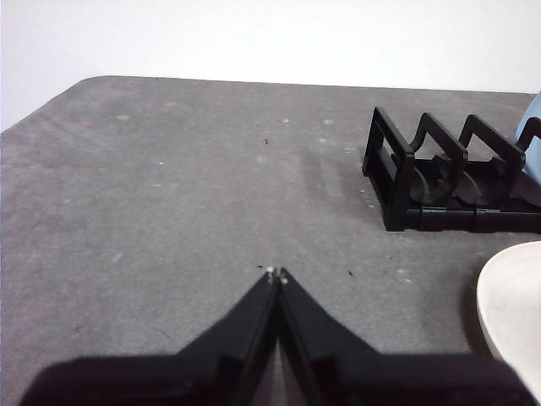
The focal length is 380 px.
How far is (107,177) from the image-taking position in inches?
16.19

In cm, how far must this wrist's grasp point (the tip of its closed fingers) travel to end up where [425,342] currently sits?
17.0

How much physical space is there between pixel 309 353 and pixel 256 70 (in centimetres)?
72.2

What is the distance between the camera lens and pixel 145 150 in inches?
18.57

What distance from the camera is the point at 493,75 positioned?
2.444 feet

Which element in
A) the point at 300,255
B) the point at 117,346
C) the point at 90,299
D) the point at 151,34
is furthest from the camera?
the point at 151,34

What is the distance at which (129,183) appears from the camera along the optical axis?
0.402 meters

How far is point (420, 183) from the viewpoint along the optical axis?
1.235 feet

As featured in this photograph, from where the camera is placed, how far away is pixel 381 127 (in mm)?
395

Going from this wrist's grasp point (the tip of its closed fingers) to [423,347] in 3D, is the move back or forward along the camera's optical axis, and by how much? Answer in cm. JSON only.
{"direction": "forward", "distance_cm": 11.9}

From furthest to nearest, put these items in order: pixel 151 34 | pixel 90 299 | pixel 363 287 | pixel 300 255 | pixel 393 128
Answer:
1. pixel 151 34
2. pixel 393 128
3. pixel 300 255
4. pixel 363 287
5. pixel 90 299

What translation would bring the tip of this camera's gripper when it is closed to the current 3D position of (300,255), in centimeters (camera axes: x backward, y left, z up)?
(-18.9, -2.0, -1.6)

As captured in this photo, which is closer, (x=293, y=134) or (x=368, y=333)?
(x=368, y=333)

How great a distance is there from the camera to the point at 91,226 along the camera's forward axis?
340mm

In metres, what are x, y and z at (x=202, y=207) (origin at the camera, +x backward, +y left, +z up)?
(-0.372, 0.072, -0.004)

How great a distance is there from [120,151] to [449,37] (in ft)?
2.005

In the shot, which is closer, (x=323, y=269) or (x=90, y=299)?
(x=90, y=299)

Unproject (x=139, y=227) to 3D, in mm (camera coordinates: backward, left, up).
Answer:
(-341, 121, -22)

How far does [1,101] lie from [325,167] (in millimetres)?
679

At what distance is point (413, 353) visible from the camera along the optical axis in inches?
9.75

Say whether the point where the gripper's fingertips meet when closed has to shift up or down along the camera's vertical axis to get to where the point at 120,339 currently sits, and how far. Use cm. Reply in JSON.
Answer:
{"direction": "down", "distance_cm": 5.9}

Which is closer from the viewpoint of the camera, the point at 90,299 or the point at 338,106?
the point at 90,299

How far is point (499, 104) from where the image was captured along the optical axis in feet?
2.268

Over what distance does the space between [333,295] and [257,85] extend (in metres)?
0.529

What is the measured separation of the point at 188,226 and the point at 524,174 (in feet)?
1.155

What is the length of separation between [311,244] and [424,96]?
505 millimetres

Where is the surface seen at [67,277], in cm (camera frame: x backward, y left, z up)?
(-28.7, 15.6, -5.5)
